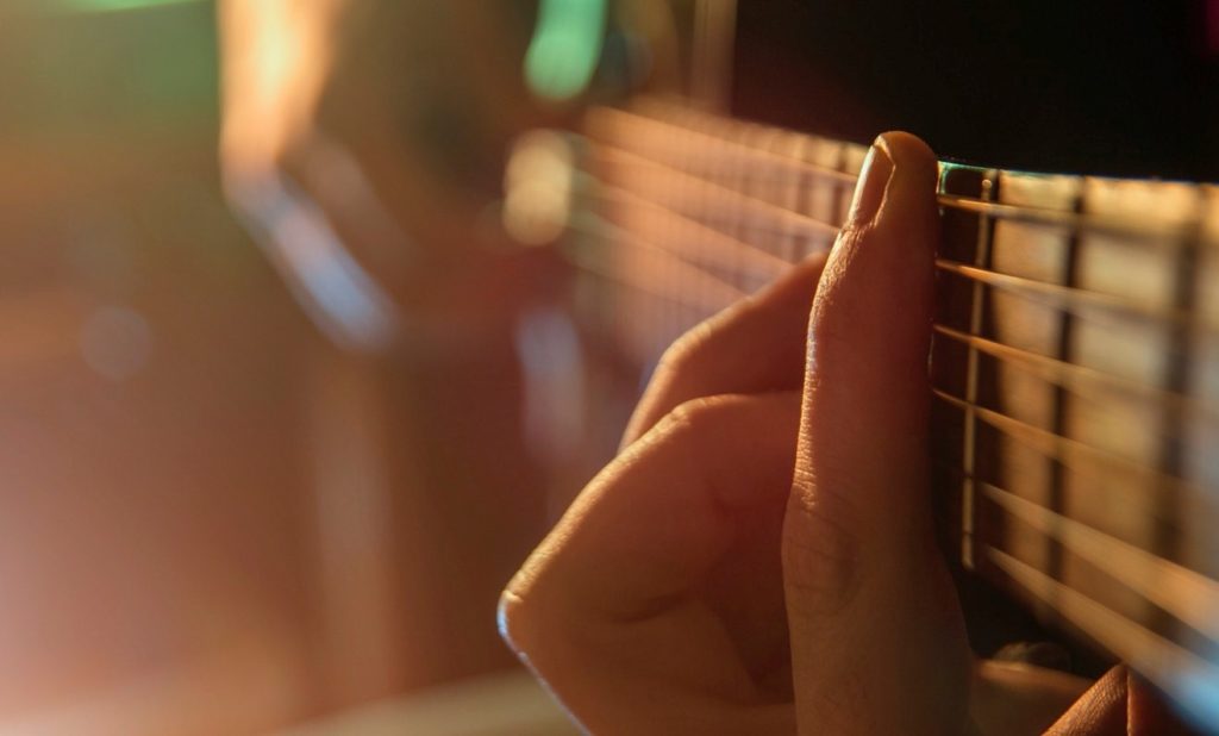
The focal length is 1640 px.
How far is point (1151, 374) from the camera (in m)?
0.175
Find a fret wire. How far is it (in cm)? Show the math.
Location: (1061, 393)
Endpoints: (1054, 577), (1075, 197)
Apparent size = √((1075 − 1054)² + (577 − 197)²) = 381 px
Actual size ≈ 4.4 cm
Depth = focal length × actual size / apparent size = 1640 × 4.4 / 381 = 18.9 cm
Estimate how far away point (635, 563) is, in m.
0.232
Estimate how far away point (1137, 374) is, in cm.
17.7
